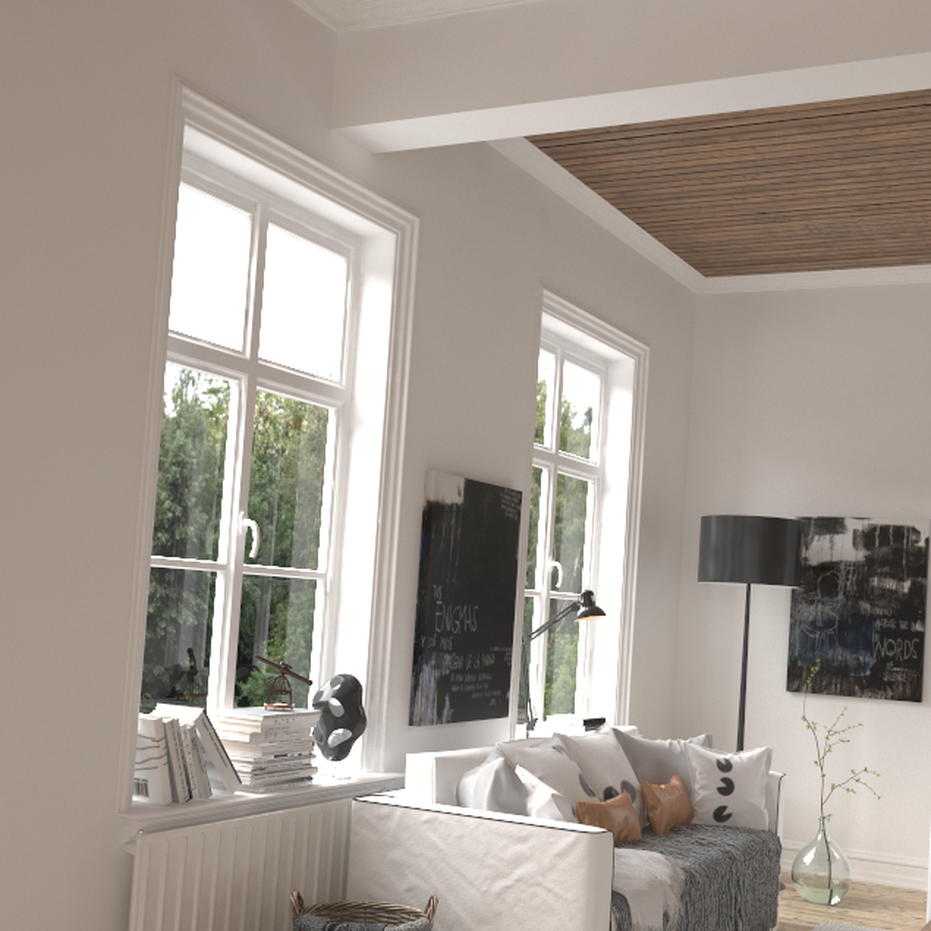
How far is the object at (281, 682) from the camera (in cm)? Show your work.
Endpoints: (256, 656), (291, 709)
True size ≈ 19.6 cm
Size in the image = sqrt((291 - 256)^2 + (709 - 656)^2) = 64 px
Focal length ≈ 1300 px
Distance = focal length * true size / size in the image = 1300 * 19.6 / 64 = 398.1 cm
